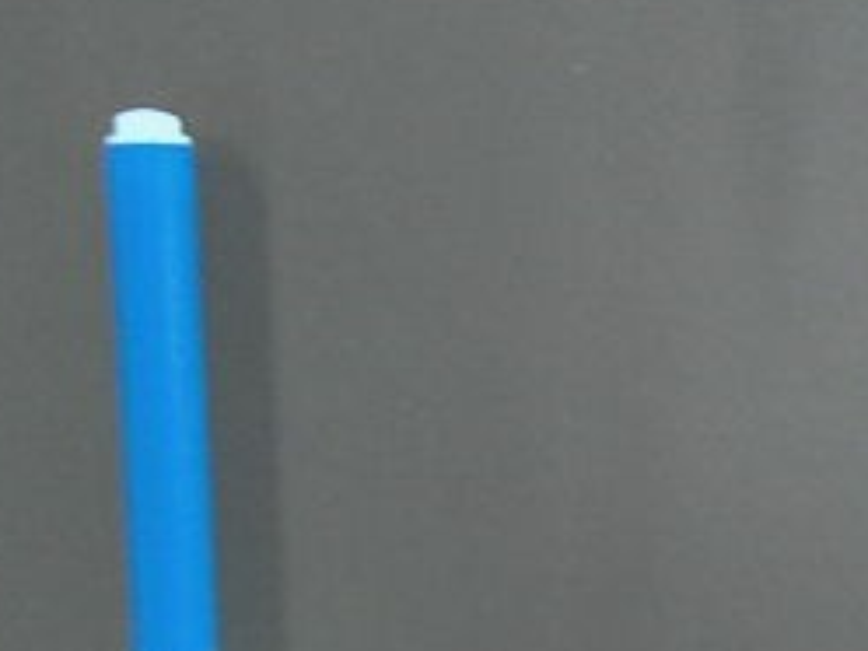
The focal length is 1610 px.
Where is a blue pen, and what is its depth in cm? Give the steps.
Pixel: (148, 152)
Endpoints: (125, 489), (209, 485)
Apparent size = √((209 - 125)² + (489 - 485)²) = 84 px
Actual size ≈ 1.5 cm
Depth = focal length × actual size / apparent size = 1610 × 1.5 / 84 = 28.8 cm
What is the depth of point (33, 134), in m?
0.302
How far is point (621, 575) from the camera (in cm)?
29.7
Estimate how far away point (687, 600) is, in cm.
29.6
